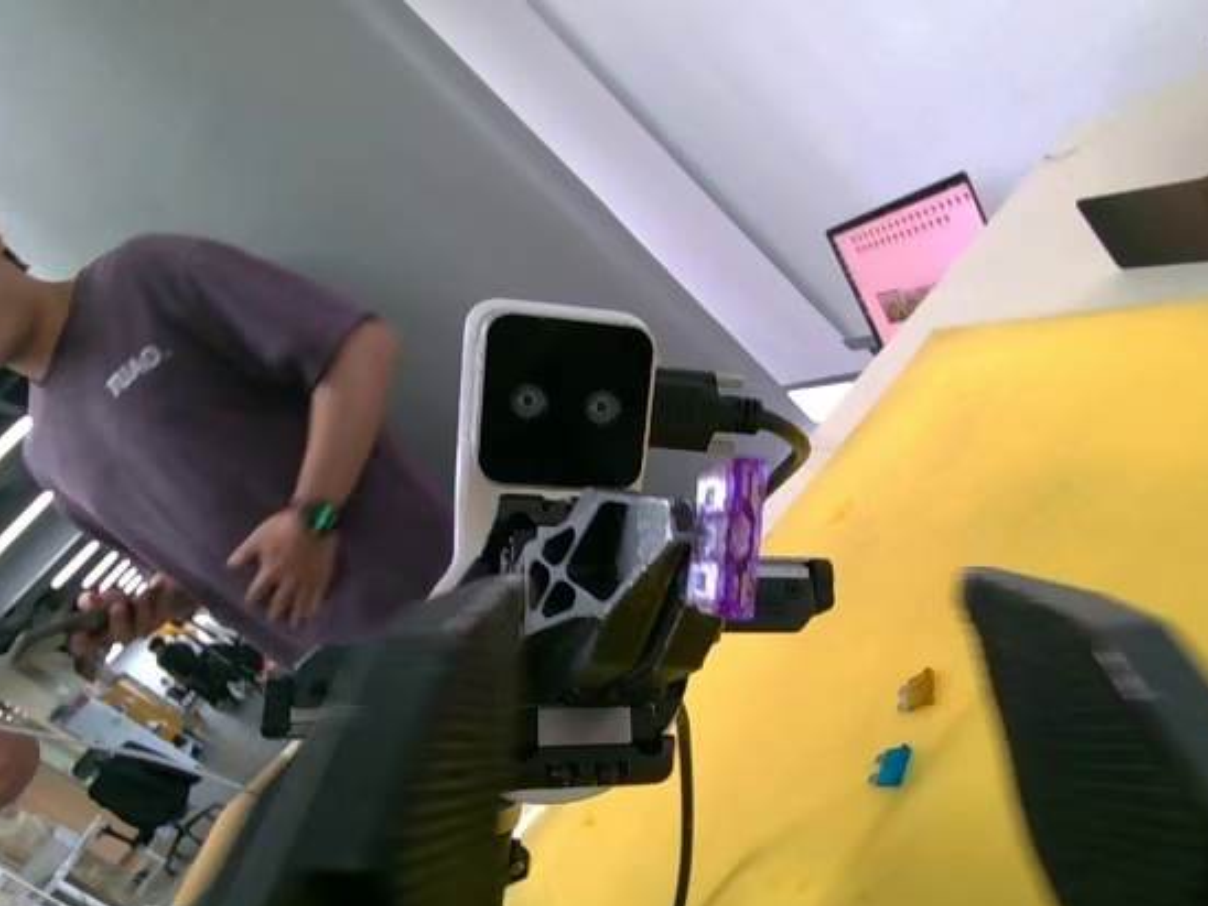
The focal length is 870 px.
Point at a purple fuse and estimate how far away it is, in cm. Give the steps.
Location: (724, 567)
Edge pixels: (719, 615), (734, 459)
Span in the image = √((734 - 719)² + (615 - 459)²) = 157 px
Real span ≈ 1.8 cm
Distance from the camera = focal length × real span / span in the image = 870 × 1.8 / 157 = 10.0 cm
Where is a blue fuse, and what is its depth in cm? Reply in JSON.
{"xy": [896, 759], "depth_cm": 35.9}
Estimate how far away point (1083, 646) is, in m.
0.078
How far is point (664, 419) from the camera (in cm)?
22.7
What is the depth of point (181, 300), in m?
1.028
